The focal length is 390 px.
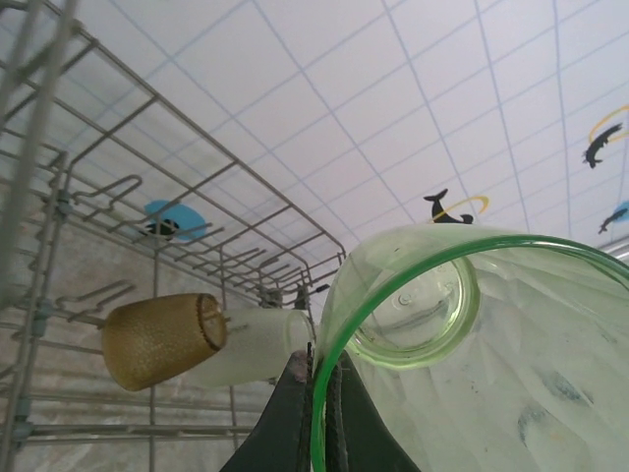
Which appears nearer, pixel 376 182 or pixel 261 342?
pixel 261 342

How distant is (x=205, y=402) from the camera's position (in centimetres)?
44.6

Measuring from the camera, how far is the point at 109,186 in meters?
0.415

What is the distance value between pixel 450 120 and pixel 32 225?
0.455 metres

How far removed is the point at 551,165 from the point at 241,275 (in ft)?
1.597

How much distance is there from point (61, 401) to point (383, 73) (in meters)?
0.421

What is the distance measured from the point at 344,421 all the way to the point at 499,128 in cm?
51.0

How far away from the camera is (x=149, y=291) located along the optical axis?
1.475ft

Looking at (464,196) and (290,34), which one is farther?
(464,196)

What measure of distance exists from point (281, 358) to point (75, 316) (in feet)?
0.583

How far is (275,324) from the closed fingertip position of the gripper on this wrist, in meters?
0.274

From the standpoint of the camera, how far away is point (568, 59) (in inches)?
16.64

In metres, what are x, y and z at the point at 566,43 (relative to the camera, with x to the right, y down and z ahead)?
(0.270, -0.207, 0.406)

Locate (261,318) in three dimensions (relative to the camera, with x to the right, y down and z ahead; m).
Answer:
(-0.050, 0.077, 0.372)

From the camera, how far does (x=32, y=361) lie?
0.925 feet

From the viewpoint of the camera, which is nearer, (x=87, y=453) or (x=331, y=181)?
(x=87, y=453)

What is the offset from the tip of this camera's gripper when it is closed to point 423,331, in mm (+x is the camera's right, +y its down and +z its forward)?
(45, 7, 68)

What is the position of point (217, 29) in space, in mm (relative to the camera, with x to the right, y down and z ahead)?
(-83, -180, 331)

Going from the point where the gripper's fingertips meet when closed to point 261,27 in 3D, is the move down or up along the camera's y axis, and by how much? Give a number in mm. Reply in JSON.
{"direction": "up", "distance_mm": 218}

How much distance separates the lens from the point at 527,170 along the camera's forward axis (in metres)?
0.560

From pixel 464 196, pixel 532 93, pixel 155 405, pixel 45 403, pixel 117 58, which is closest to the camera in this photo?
pixel 45 403

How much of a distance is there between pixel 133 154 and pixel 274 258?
263 mm

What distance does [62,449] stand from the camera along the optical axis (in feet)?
0.981

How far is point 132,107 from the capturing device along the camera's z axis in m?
0.372

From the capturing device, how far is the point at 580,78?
44.7 centimetres

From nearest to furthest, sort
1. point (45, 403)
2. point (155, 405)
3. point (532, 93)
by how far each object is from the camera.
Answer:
point (45, 403)
point (155, 405)
point (532, 93)

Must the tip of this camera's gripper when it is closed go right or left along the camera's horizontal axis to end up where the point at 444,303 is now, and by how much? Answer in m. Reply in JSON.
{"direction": "right", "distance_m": 0.054}
